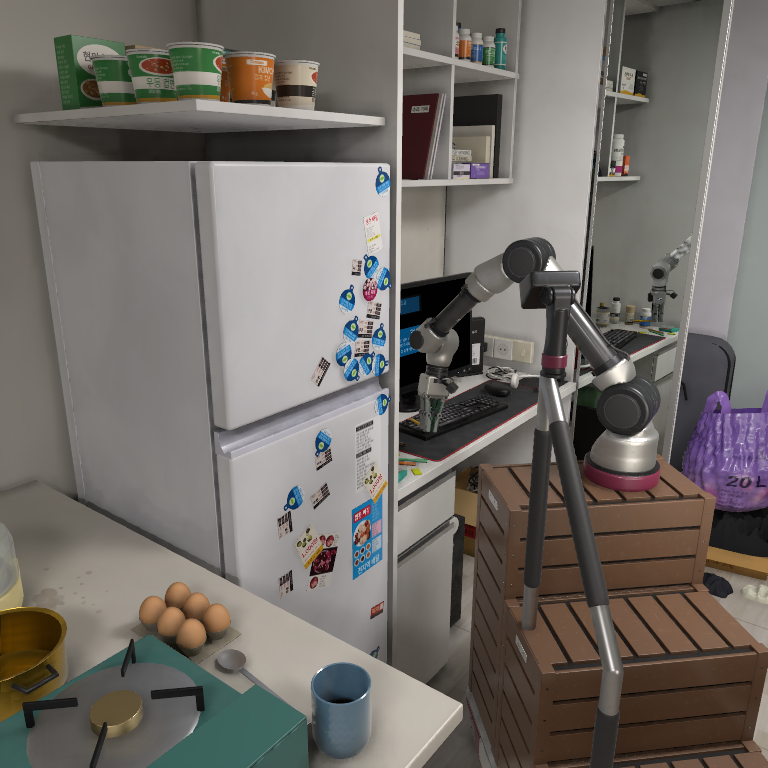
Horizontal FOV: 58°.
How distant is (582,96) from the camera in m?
2.462

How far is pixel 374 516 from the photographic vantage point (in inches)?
69.21

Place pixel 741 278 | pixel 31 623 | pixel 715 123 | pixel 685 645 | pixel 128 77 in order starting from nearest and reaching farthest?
1. pixel 31 623
2. pixel 128 77
3. pixel 685 645
4. pixel 715 123
5. pixel 741 278

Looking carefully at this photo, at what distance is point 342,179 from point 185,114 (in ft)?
1.110

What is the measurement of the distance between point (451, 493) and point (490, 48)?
1.566 metres

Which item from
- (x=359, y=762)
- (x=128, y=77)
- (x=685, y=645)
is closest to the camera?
(x=359, y=762)

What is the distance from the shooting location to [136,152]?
1.756 m

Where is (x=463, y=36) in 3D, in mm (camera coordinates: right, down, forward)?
(266, -1161, 2294)

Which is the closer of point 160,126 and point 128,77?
point 128,77

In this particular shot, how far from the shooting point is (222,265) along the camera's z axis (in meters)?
1.220

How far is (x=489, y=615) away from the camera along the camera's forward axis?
68.59 inches

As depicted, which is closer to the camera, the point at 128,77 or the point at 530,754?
the point at 128,77

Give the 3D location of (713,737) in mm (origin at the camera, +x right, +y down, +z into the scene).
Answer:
(714, 766, 1487)

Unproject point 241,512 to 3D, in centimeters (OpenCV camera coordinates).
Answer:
(-28.5, 25.7, 137.3)

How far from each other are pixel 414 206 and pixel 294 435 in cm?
153.9

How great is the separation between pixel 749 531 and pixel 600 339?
166.5 centimetres

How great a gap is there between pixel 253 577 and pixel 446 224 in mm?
1920

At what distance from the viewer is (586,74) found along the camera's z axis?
7.993 feet

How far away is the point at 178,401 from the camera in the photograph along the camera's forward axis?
138.5 cm

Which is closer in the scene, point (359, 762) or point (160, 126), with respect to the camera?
point (359, 762)

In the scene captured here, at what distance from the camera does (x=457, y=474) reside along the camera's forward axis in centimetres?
320.8

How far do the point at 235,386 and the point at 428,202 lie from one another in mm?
1738

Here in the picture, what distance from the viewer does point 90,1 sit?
1594mm
